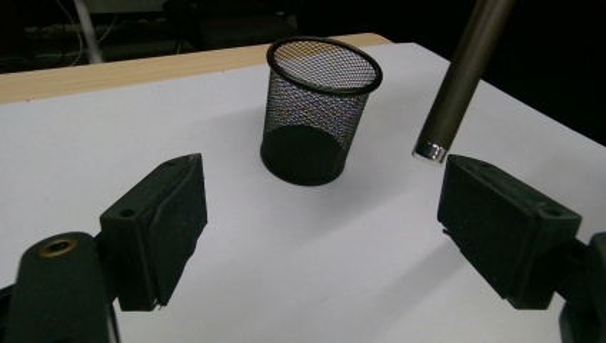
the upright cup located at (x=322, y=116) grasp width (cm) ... 7.5
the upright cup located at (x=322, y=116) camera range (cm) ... 22.7
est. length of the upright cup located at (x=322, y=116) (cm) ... 12.7
